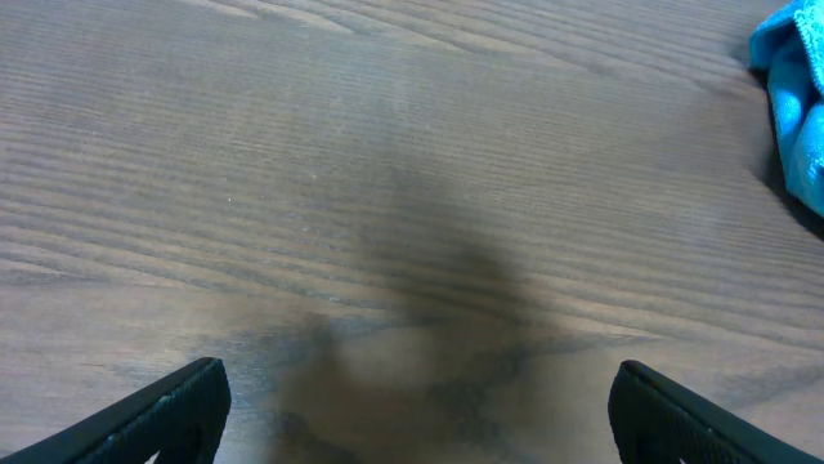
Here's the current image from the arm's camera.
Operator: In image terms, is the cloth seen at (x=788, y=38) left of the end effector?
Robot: no
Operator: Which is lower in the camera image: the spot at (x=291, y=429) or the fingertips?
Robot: the spot at (x=291, y=429)
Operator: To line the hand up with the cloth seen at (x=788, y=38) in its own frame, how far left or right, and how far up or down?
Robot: 260 millimeters to the right / 67 millimeters up
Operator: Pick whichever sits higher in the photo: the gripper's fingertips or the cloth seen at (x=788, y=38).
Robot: the cloth seen at (x=788, y=38)
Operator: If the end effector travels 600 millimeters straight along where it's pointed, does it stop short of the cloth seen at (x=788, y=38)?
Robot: no
